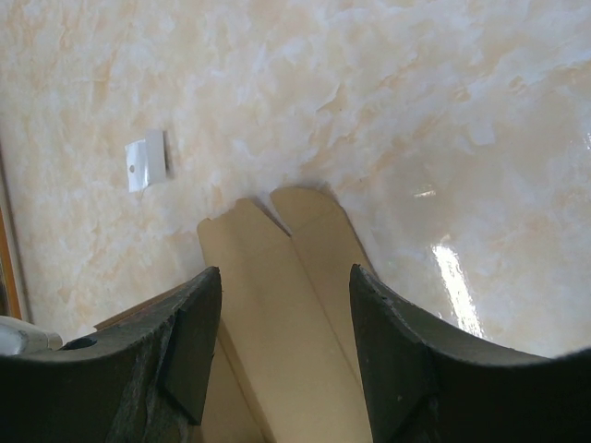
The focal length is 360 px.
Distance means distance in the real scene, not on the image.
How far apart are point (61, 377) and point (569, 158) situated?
0.239 metres

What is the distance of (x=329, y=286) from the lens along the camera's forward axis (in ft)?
0.930

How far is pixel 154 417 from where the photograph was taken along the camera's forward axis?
0.242 feet

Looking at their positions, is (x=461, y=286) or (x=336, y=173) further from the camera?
(x=336, y=173)

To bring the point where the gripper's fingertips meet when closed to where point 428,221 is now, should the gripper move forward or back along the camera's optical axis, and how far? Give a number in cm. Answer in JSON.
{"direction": "forward", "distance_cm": 9.0}

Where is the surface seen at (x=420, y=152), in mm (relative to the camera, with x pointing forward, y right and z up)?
(235, 82, 47)

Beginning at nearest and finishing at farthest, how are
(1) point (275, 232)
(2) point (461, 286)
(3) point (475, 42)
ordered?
(3) point (475, 42), (2) point (461, 286), (1) point (275, 232)

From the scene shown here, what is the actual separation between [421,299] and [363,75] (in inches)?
6.28

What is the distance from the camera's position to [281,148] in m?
0.291

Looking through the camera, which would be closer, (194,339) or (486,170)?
(194,339)

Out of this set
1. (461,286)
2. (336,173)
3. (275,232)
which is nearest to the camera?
(461,286)

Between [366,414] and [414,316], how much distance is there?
23.1 centimetres

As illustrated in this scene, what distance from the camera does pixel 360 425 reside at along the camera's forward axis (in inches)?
11.37

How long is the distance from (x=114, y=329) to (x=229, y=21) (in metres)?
0.289

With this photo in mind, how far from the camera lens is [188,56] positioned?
328 mm

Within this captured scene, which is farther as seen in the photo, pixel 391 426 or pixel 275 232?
pixel 275 232

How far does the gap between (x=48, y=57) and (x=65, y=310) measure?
35.0cm

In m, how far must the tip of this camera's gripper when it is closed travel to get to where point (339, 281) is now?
0.136

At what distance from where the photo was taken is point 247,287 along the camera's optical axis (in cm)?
32.9

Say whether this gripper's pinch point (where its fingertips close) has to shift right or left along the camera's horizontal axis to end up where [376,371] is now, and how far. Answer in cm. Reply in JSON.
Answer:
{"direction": "right", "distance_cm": 2.7}

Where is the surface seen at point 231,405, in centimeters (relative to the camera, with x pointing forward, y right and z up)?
(34.7, -6.2, -17.5)

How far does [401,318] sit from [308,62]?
0.746 feet

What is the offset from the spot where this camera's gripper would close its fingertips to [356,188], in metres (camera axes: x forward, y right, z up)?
(0.113, 0.048, 0.046)

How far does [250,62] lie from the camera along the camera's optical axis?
0.294 metres

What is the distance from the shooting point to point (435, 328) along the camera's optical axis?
8.6 centimetres

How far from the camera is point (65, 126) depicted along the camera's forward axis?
0.457m

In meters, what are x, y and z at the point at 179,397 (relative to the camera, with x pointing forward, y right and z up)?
(0.090, -0.029, -0.043)
